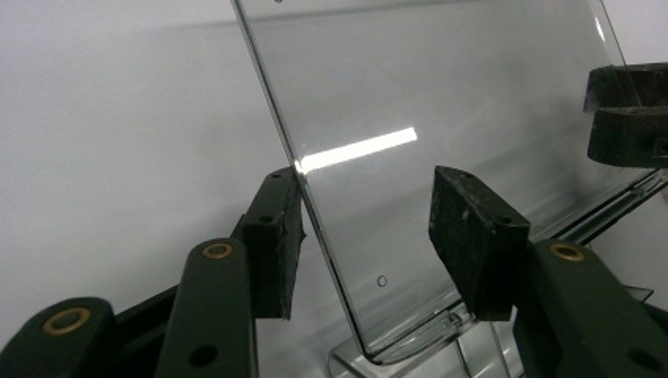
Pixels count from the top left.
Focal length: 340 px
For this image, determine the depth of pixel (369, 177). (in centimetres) The depth is 14.2 centimetres.
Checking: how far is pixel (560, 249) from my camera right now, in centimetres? Somewhere near 6.8 centimetres.
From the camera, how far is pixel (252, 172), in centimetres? Maybe 12.7 centimetres.
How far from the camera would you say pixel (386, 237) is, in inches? Roughly 5.6 inches.
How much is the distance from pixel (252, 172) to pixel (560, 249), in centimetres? Around 9.8 centimetres.
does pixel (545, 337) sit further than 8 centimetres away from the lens Nope.
